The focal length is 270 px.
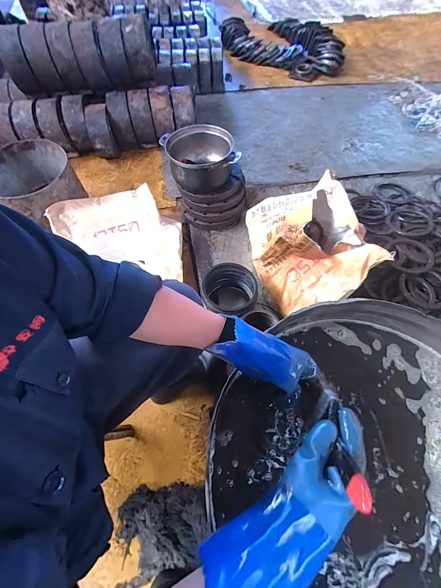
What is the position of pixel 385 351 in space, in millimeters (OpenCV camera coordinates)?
(326, 114, 539)

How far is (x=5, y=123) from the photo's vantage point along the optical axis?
1103mm

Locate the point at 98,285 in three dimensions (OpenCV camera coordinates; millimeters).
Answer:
(-149, -11, 333)

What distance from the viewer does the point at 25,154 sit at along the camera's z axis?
3.100 feet

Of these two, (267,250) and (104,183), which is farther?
(104,183)

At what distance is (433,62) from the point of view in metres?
1.411

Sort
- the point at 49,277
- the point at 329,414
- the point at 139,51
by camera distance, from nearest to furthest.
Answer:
the point at 49,277 < the point at 329,414 < the point at 139,51

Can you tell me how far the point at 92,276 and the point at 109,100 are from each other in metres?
1.195

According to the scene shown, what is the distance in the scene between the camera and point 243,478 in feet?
1.504

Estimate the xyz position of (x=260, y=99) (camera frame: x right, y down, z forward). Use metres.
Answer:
(0.212, -1.023, 1.434)

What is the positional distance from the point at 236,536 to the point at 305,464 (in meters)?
0.102

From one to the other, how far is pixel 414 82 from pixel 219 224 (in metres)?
1.234

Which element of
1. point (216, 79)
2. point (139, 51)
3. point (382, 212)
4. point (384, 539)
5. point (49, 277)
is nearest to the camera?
point (49, 277)

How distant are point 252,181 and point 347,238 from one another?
527mm

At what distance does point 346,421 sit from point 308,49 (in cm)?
194.9

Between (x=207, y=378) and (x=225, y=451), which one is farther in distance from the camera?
(x=207, y=378)

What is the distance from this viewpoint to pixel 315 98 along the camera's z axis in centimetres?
138.6

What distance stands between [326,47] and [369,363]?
172.1 cm

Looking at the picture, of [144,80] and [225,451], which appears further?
[144,80]

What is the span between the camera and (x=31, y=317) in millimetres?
255

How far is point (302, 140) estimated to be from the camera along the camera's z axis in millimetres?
1239

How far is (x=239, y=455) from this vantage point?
0.475m

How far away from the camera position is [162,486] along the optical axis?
698 millimetres
